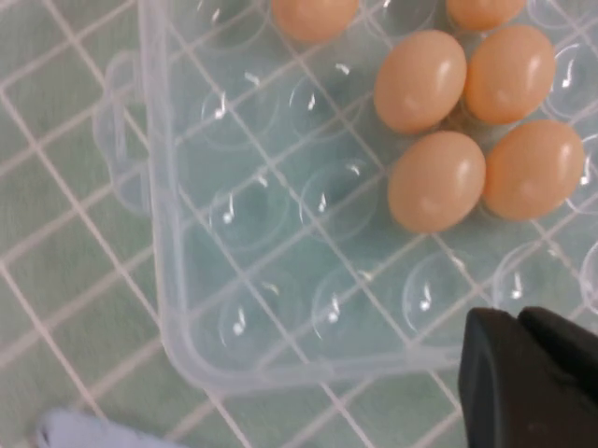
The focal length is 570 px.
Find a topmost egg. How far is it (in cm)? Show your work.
Location: (310, 21)
Endpoints: (276, 21), (350, 21)
Apparent span = 350 - 276 = 74 px
True span: about 3.8 cm
Distance = focal length * true span / apparent span = 570 * 3.8 / 74 = 29.3 cm
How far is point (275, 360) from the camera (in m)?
0.29
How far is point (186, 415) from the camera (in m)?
0.28
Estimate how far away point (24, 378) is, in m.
0.28
